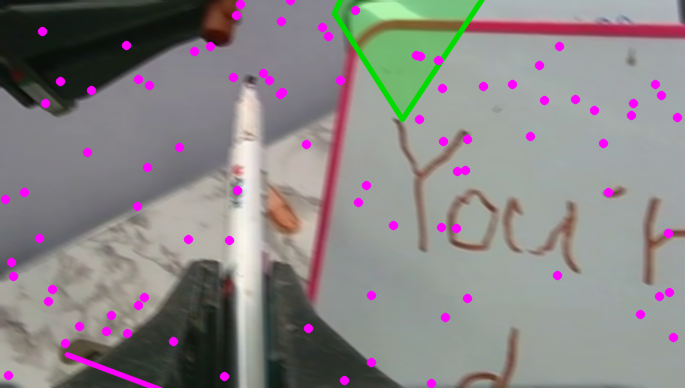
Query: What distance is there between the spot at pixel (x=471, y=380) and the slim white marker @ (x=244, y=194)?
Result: 20.9 cm
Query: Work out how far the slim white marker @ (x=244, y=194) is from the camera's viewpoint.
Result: 15.6 cm
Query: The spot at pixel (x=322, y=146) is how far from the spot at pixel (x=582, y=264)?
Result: 49.4 cm
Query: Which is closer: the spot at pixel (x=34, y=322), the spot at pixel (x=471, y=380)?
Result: the spot at pixel (x=471, y=380)
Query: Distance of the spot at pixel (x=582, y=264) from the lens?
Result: 30.1 cm
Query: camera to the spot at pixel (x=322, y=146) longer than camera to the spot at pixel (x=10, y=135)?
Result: yes
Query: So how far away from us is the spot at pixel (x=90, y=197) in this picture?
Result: 72.3 cm
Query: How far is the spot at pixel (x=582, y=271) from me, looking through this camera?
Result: 30.1 cm
